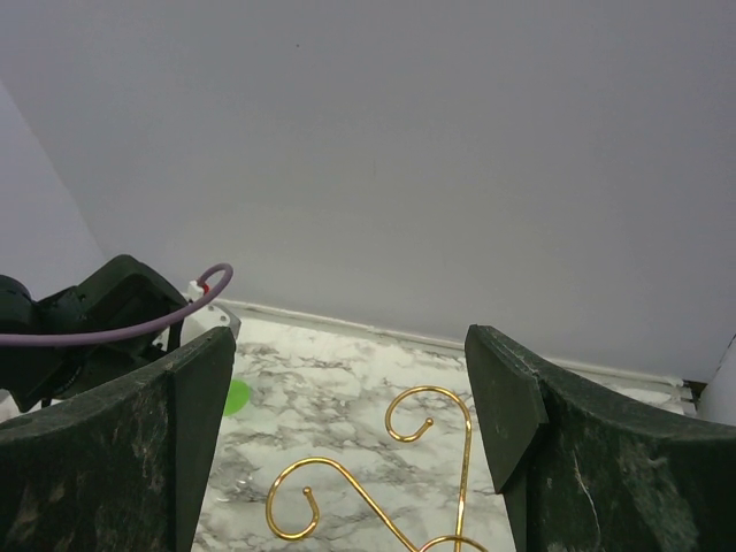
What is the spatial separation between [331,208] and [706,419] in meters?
0.67

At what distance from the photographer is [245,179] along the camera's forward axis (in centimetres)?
74.8

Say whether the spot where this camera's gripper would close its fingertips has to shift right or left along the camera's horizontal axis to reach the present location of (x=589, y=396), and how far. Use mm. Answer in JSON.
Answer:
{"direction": "right", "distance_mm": 49}

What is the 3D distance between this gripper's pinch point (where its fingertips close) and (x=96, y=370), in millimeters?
299

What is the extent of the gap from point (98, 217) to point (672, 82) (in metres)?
1.00

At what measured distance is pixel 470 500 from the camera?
1.970 ft

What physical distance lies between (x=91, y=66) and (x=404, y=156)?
0.51 m

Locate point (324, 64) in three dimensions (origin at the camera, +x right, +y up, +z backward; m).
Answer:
(-0.059, 0.278, -0.588)

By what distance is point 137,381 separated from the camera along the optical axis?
0.10m

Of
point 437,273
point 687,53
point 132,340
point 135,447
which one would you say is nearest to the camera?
point 135,447

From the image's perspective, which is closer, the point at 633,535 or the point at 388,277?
the point at 633,535

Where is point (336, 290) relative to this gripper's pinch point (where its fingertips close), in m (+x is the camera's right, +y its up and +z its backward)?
(-0.056, -0.005, -0.700)

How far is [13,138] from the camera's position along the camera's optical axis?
2.608ft

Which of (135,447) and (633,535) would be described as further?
(135,447)

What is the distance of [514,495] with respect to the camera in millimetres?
105

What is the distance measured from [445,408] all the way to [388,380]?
10.8 cm

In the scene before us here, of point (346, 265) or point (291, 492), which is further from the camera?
point (346, 265)

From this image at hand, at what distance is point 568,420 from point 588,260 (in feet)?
2.10

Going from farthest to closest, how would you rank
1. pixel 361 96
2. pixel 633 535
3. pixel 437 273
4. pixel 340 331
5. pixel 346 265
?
pixel 340 331
pixel 346 265
pixel 437 273
pixel 361 96
pixel 633 535

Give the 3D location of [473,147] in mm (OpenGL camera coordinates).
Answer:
(136, 173, -598)

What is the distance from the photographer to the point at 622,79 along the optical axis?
497 millimetres

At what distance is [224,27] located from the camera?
1.958 feet

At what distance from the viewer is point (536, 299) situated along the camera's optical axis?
0.72 m

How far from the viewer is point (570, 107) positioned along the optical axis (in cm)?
53.1

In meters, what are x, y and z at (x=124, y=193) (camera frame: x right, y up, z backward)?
(-0.469, 0.161, -0.859)

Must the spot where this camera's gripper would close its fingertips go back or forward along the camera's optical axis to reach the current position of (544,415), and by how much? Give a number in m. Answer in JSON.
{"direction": "back", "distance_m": 0.062}

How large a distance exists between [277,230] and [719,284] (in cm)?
67.4
